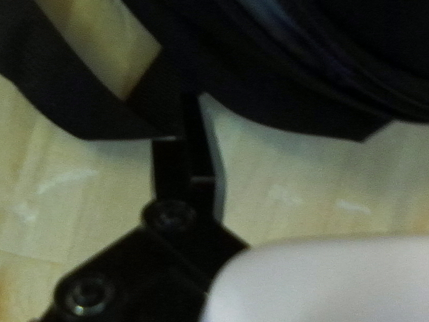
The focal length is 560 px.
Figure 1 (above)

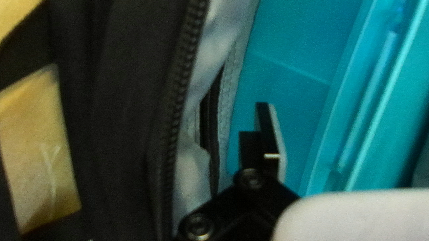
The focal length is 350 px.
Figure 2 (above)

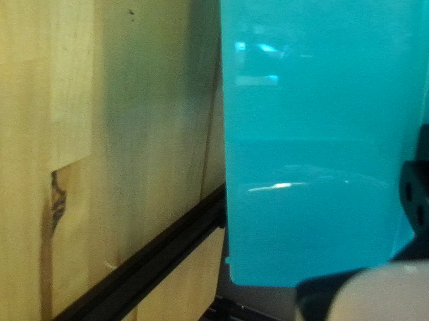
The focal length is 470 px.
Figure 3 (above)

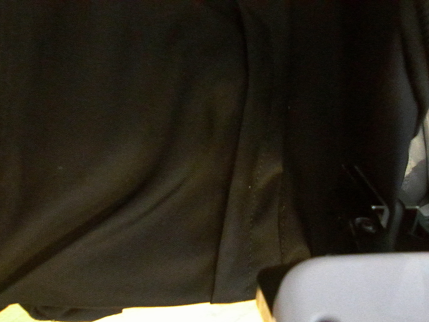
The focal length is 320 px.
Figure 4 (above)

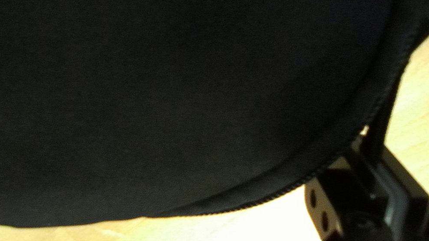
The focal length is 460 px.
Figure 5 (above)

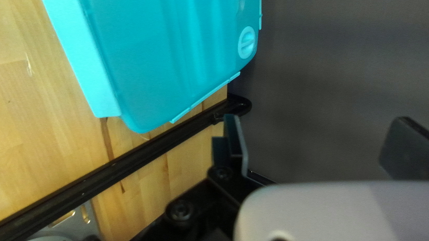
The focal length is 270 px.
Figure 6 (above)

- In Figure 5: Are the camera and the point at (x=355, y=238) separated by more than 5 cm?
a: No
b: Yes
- b
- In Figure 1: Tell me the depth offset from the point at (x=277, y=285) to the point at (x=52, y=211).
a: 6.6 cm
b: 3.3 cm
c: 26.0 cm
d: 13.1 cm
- d
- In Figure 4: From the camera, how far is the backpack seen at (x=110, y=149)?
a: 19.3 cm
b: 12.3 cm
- a
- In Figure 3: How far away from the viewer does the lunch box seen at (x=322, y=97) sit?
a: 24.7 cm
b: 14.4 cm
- b
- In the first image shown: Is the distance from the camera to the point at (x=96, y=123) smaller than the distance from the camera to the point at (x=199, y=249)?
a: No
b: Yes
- a
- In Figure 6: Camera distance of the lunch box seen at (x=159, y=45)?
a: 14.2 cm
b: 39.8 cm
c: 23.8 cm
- c
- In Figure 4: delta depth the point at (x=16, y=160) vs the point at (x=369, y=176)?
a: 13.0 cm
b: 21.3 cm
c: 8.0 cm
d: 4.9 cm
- d
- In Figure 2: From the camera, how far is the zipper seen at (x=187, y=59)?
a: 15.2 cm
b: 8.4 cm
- b
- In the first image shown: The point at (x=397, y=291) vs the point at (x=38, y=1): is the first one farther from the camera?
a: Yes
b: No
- b
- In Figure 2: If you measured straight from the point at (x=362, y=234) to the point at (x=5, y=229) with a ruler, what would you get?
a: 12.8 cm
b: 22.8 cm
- a
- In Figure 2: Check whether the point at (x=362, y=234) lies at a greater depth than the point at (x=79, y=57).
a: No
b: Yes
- a
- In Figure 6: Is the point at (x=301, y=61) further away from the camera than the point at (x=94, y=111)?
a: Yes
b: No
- a
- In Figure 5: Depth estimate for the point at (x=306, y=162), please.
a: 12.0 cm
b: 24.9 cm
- a
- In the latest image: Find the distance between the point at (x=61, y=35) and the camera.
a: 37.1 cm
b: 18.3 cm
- b
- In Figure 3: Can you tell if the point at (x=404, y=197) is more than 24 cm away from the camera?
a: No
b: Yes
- a
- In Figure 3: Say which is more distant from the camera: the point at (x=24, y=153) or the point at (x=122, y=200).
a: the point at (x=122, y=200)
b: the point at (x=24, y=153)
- a
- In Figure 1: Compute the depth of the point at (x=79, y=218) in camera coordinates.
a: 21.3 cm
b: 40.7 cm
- a
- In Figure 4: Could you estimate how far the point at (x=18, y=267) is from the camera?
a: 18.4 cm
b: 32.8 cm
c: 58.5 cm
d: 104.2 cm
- a
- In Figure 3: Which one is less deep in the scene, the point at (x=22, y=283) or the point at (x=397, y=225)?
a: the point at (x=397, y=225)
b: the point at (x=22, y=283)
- a
